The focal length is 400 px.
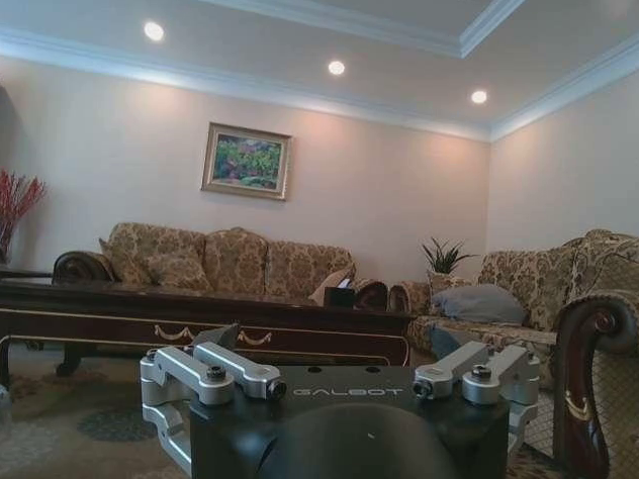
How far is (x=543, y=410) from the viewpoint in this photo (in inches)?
53.63

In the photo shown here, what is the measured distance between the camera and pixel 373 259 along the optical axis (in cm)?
378.5

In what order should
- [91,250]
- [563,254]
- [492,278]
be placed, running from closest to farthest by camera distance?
1. [563,254]
2. [492,278]
3. [91,250]

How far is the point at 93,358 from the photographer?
2381 mm

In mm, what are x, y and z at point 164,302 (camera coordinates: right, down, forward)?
(-577, 235, 1453)

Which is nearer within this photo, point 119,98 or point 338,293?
point 338,293

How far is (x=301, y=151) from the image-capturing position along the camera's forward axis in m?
3.73

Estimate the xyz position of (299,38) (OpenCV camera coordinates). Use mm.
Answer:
(-152, -1543, 3018)

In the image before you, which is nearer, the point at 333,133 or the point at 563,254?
the point at 563,254

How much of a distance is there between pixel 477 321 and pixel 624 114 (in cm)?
198.5

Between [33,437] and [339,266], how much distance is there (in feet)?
7.91

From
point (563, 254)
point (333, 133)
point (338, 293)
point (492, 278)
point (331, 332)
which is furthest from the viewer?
point (333, 133)

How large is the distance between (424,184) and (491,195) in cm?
74.5

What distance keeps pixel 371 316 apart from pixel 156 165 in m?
2.62

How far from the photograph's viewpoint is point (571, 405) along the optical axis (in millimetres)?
1301

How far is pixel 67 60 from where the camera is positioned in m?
3.32

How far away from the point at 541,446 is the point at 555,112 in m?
2.98

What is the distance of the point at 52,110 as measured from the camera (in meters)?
3.27

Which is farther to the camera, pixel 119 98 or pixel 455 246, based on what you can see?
pixel 455 246

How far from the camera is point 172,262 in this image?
2920mm

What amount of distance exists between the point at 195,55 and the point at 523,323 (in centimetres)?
323.2

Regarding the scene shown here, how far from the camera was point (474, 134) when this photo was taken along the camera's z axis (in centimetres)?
418.2

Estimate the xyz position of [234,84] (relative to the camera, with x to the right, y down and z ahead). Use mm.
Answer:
(-788, -1432, 3618)
